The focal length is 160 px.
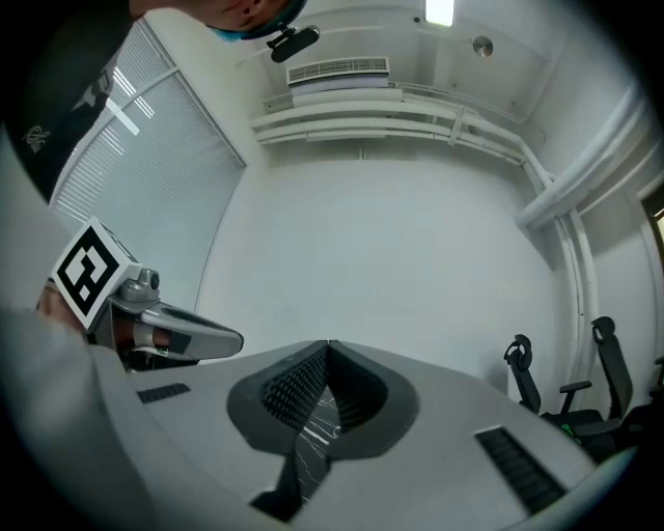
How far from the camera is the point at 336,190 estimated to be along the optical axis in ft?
4.482

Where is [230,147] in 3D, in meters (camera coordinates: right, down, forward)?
(-0.896, -1.032, 1.065)

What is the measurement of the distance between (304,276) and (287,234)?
1.304 ft

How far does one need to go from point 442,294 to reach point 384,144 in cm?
168.5

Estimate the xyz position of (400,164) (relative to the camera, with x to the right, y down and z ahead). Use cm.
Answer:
(70.9, -100.7, 136.1)

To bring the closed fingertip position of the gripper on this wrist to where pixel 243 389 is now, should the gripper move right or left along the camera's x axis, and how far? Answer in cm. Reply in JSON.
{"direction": "left", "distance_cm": 2.5}

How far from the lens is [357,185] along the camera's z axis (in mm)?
1353

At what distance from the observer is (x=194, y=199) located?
871 millimetres

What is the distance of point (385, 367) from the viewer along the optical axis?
2.67 inches

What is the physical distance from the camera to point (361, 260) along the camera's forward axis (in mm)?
1129

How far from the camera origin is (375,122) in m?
1.121

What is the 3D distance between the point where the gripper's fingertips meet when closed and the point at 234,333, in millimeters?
102

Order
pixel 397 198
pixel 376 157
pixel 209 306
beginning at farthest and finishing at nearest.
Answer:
pixel 376 157 → pixel 397 198 → pixel 209 306

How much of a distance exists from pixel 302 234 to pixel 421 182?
1.213m

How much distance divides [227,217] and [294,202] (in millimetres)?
612

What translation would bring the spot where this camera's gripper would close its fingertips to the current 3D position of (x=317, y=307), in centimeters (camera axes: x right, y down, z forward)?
(-8.6, 25.7, 96.0)

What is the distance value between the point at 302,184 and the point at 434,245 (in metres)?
1.325

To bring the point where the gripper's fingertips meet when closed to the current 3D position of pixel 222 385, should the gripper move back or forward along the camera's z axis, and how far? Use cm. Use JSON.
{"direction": "back", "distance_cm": 6.5}

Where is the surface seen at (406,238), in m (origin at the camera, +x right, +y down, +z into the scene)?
(0.575, -0.194, 1.127)

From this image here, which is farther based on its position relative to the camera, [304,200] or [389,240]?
[304,200]

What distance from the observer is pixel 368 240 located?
116.9cm

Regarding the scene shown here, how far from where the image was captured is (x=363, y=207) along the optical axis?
126.3 centimetres

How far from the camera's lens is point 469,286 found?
0.933 metres

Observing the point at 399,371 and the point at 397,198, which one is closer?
the point at 399,371

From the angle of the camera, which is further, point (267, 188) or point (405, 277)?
point (267, 188)

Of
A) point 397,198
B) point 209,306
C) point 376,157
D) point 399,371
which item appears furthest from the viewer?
point 376,157

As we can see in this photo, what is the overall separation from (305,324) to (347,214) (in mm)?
919
